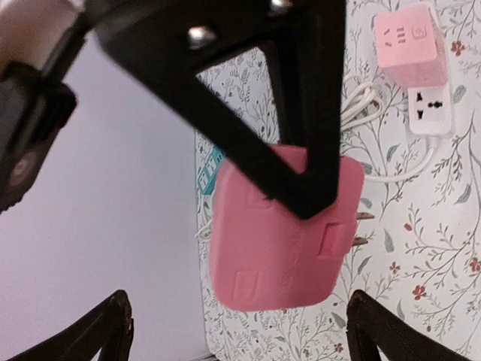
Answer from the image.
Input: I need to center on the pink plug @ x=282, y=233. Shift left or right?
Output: Right.
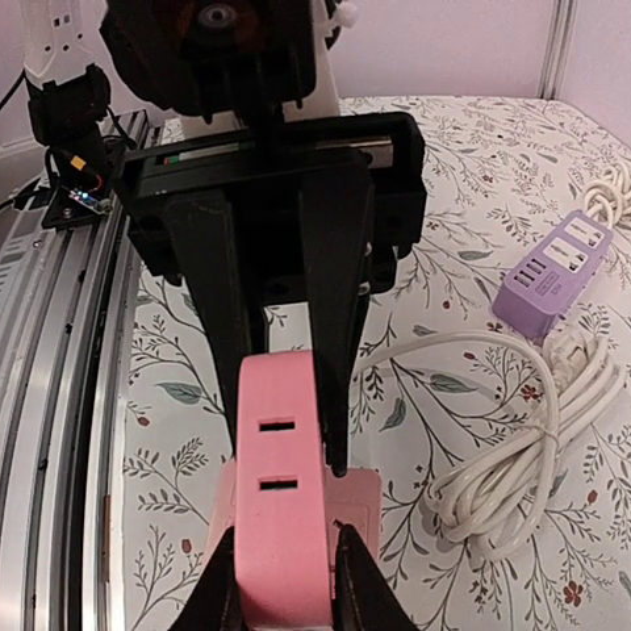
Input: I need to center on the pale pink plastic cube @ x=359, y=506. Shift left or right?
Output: Right.
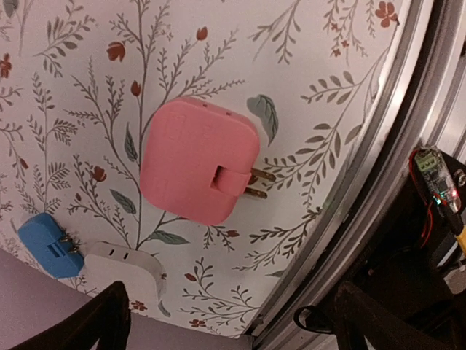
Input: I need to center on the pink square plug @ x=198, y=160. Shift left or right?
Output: Left.
